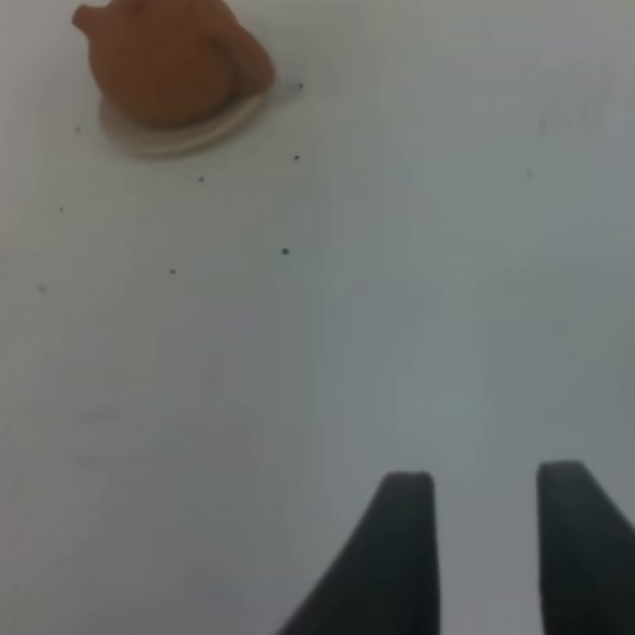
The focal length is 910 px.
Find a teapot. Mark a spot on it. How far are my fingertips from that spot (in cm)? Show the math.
Where the fingertips would meet: pixel (465, 503), depth ≈ 12.0 cm
Teapot: pixel (168, 51), depth ≈ 50.3 cm
Ahead = object depth − fingertip depth = 50.3 − 12.0 = 38.3 cm
Right of the fingertips ≈ -15.5 cm
Down from the fingertips ≈ -15.3 cm
Straight-line distance = √(ahead² + right² + down²) = √(38.3² + (-15.5)² + (-15.3)²) = 44.1 cm
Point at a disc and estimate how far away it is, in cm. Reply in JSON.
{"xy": [174, 141], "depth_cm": 54.2}
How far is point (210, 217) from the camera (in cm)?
50.7
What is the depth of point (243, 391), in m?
0.429
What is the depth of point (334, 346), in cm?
43.4
